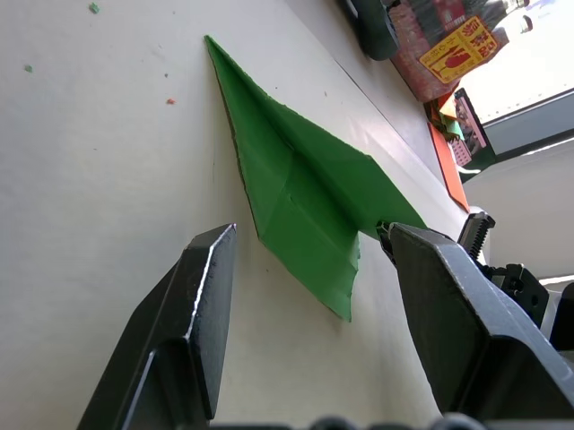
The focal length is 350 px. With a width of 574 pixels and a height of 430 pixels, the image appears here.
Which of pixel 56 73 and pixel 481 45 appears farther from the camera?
pixel 481 45

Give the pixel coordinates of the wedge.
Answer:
(297, 193)

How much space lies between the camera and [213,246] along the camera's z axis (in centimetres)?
7.8

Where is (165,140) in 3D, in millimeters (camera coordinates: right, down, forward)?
(-45, -28, 131)

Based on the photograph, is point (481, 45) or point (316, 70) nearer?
point (316, 70)

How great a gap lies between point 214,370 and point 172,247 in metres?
0.057

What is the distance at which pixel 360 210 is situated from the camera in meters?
0.182

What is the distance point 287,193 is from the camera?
174mm

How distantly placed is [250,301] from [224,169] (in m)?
0.056

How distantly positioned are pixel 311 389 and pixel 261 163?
0.103m

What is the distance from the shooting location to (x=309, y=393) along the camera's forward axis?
0.493 feet

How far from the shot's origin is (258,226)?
15.8 centimetres

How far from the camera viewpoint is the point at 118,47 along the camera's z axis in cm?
12.6

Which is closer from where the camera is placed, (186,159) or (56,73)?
(56,73)

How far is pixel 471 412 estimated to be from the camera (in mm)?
63

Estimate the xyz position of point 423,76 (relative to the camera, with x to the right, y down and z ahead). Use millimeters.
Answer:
(211, -216, 552)

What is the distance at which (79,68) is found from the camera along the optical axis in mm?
111

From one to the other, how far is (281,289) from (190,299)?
95 millimetres
